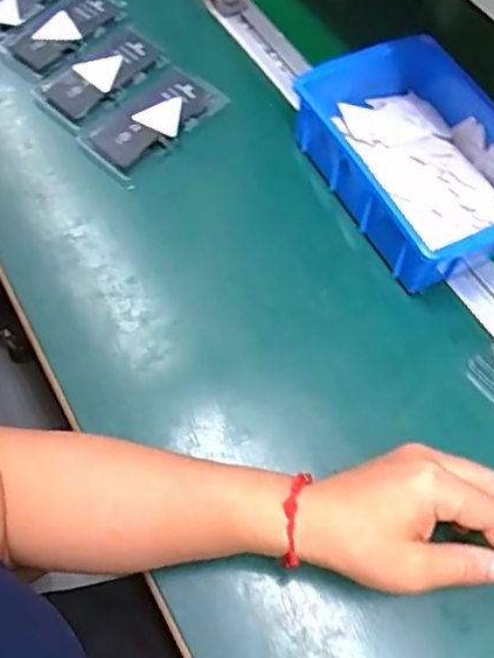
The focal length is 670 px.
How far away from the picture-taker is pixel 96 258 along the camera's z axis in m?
0.543

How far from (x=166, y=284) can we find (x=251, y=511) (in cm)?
21.4

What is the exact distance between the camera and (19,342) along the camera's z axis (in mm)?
1248

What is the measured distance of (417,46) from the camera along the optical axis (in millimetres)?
561

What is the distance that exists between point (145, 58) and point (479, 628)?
21.26 inches

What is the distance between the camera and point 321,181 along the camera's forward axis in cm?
57.4

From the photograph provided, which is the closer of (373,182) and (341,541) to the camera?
(341,541)

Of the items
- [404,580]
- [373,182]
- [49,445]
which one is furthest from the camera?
[373,182]

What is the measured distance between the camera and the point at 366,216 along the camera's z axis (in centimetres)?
51.3

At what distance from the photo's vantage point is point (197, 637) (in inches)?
16.60

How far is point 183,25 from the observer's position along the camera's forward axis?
26.21 inches

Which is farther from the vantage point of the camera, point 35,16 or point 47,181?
point 35,16

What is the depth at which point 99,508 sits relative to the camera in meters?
0.393

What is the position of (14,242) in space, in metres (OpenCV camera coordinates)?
(-0.194, -0.073, 0.549)

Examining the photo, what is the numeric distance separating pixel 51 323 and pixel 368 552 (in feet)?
0.973

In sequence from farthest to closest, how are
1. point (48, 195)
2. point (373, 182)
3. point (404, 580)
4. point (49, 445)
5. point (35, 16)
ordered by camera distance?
point (35, 16) → point (48, 195) → point (373, 182) → point (49, 445) → point (404, 580)

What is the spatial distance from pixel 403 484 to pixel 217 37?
19.30 inches

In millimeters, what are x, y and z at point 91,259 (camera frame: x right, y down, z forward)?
(-128, -58, 543)

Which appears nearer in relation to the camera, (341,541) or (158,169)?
(341,541)

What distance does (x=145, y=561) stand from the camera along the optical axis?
16.18 inches

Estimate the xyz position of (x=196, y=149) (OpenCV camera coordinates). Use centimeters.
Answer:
(-4.5, -16.0, 58.6)

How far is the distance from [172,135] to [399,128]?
0.197 m

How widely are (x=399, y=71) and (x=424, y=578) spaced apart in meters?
0.412
